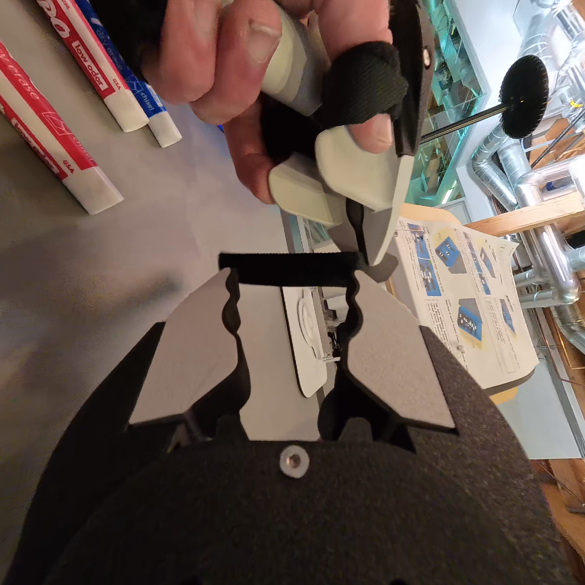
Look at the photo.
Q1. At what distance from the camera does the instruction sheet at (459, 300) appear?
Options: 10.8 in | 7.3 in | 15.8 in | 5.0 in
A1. 15.8 in

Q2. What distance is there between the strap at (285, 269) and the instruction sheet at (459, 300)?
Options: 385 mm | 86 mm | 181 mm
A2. 385 mm

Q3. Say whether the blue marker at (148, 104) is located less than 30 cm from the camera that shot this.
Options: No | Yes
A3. Yes

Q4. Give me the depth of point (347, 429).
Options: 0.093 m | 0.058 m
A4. 0.058 m

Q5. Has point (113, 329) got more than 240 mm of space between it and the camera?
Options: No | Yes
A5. No

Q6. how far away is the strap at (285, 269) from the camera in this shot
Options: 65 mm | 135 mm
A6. 135 mm

